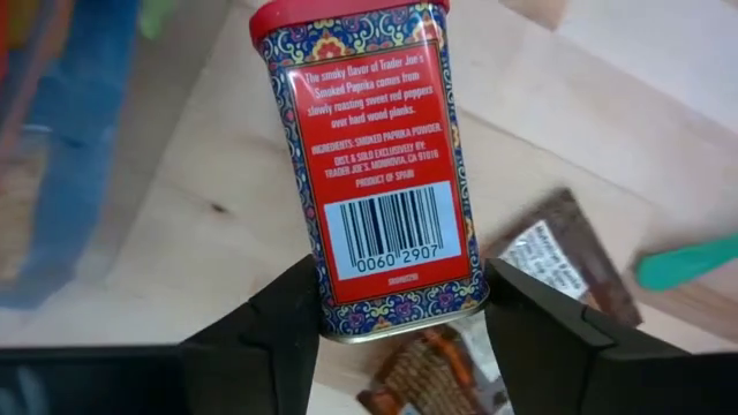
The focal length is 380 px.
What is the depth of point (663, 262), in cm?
17.1
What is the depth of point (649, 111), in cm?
16.3
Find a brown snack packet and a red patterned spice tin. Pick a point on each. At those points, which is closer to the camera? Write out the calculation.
Brown snack packet: pixel (549, 246), depth ≈ 16.4 cm
Red patterned spice tin: pixel (354, 53), depth ≈ 8.1 cm
Depths: 8.1 < 16.4
Closer: red patterned spice tin
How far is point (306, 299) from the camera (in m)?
0.079
